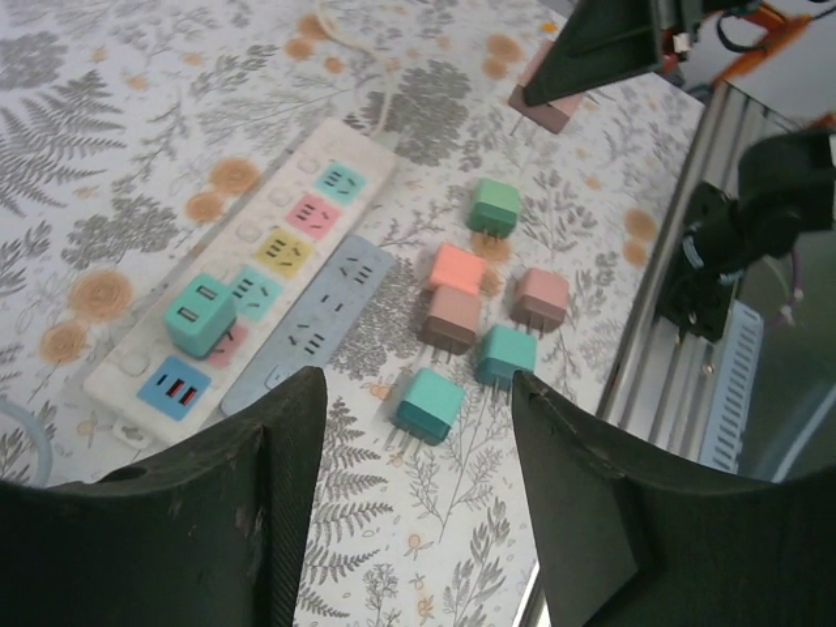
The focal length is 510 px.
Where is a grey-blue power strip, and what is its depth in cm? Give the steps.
Location: (308, 333)
Edge pixels: (285, 317), (332, 353)
Size in the image = √((332 − 285)² + (353 − 317)²) = 59 px
Real size ≈ 4.3 cm
Depth = focal length × real size ÷ size in the image = 510 × 4.3 ÷ 59 = 37.2 cm
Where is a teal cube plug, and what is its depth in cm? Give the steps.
Location: (199, 316)
Edge pixels: (177, 345), (225, 285)
Size in the image = √((225 − 177)² + (345 − 285)²) = 77 px
Real size ≈ 4.8 cm
Depth = focal length × real size ÷ size in the image = 510 × 4.8 ÷ 77 = 31.8 cm
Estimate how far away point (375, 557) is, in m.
0.35
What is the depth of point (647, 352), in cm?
48.1
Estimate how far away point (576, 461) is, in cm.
8.5
